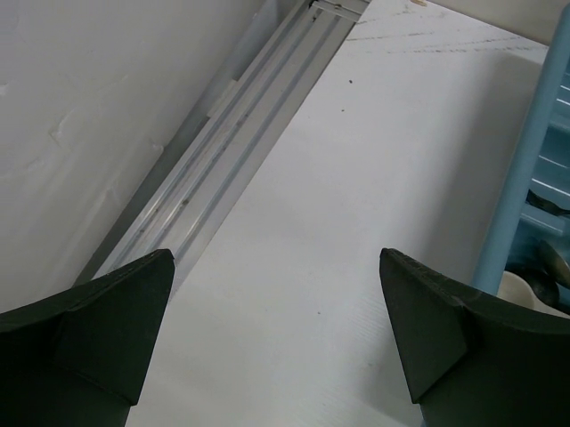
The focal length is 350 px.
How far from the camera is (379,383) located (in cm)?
31.9

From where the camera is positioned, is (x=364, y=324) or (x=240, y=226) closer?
(x=364, y=324)

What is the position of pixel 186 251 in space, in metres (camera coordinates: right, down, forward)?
(-0.108, 0.035, 0.372)

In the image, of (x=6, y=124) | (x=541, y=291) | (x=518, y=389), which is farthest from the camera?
(x=541, y=291)

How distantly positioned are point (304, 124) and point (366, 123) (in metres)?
0.076

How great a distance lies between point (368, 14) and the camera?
0.486 meters

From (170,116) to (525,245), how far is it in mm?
430

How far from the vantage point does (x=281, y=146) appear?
1.342 ft

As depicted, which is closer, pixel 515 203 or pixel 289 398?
pixel 515 203

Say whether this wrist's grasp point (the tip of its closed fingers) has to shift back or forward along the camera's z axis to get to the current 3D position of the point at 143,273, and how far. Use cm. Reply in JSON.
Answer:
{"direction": "back", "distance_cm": 2.8}

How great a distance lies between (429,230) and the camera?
0.373 m

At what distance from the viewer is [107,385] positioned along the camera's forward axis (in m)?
0.097

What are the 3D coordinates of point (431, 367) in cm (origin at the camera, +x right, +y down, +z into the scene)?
(4.1, 4.2, 9.8)

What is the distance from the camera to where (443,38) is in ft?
1.547

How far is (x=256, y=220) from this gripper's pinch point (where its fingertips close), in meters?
0.228

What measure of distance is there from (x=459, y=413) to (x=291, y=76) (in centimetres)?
45.1

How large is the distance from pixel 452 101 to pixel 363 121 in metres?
0.119

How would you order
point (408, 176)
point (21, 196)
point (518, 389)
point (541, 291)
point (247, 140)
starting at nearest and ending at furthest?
1. point (518, 389)
2. point (21, 196)
3. point (541, 291)
4. point (408, 176)
5. point (247, 140)

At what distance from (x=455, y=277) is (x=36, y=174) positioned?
40.8 centimetres

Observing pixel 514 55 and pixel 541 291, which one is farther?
pixel 514 55

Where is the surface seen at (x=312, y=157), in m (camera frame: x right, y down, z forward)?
(0.028, -0.071, 0.404)

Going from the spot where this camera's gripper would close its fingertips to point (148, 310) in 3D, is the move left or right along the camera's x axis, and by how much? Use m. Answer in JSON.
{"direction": "left", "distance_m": 0.044}

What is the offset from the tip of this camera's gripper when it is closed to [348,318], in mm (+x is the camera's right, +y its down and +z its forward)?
(65, 81, 190)

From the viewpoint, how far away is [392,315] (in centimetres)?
13.3

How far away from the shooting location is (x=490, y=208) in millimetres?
383

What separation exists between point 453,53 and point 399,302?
45.9cm

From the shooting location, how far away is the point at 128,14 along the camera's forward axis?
0.320 m
